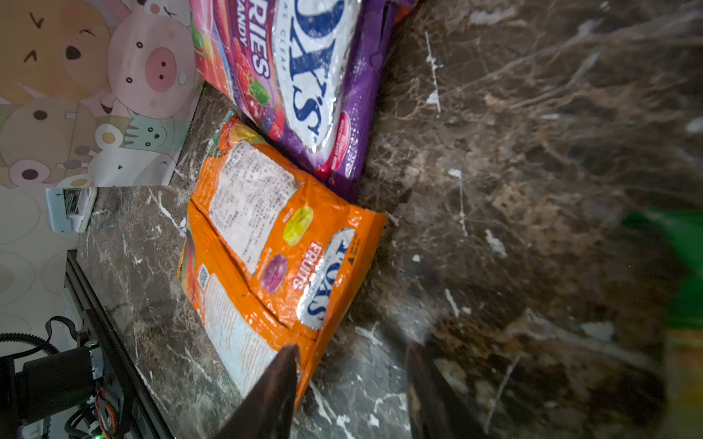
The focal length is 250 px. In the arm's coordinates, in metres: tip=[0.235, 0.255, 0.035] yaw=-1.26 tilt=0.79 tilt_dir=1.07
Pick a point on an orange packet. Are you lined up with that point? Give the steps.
Orange packet: pixel (273, 247)
Spot straight below the gripper: (378, 336)
Offset right in the image ~ -0.036 m
Offset up in the image ~ 0.039 m
Image right, in the arm's axes = (cos(yaw), sin(yaw)) = (cos(-1.26), sin(-1.26)) = (0.306, -0.952)
Image up, in the arm's axes = (-sin(yaw), cos(yaw)) = (0.952, 0.306)
Move = offset right * image right + offset up * image up = -0.036 * (0.306, -0.952) + 0.039 * (0.952, 0.306) = (0.026, 0.046) m
Target = tip + move = (0.235, 0.255) + (0.026, 0.046) = (0.261, 0.301) m
Length of the move = sqrt(0.026**2 + 0.046**2) = 0.053 m
Lined up (within 0.02 m)? 0.053 >= 0.02, so no
